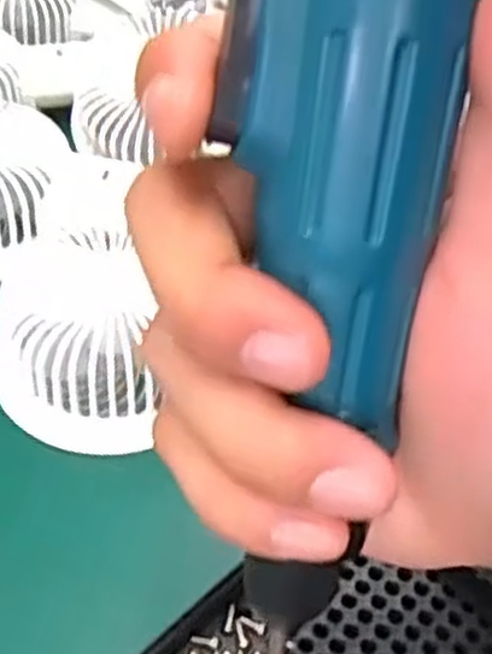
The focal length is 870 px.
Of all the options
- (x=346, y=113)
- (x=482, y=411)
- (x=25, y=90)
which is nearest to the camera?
(x=346, y=113)

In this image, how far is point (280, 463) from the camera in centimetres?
15.5

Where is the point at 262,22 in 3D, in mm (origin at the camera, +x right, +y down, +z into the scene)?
(3, -48, 132)

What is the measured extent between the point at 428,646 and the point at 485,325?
134mm

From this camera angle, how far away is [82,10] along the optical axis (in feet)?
1.521

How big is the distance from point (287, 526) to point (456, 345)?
0.046 m

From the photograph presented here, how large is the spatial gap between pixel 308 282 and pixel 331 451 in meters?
0.030

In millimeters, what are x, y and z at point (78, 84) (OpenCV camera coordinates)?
(-83, -120, 419)

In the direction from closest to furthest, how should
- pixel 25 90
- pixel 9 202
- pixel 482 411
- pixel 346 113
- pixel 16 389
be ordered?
pixel 346 113
pixel 482 411
pixel 16 389
pixel 9 202
pixel 25 90

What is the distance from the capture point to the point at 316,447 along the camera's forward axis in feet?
0.509

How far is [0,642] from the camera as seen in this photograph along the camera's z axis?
47.6 centimetres

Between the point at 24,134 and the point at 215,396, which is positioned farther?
the point at 24,134

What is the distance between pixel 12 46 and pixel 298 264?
337 mm

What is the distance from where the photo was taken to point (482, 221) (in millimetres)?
143

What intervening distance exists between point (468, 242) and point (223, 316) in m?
0.043

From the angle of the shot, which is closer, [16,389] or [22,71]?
[16,389]

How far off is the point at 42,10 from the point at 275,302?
377mm

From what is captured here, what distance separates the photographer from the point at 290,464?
0.508 ft

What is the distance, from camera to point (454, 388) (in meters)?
0.158

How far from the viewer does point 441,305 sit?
0.502ft

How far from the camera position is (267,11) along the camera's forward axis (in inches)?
5.16

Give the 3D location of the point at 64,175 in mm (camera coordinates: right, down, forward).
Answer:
(-76, -64, 361)

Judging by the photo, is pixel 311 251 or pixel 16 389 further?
pixel 16 389
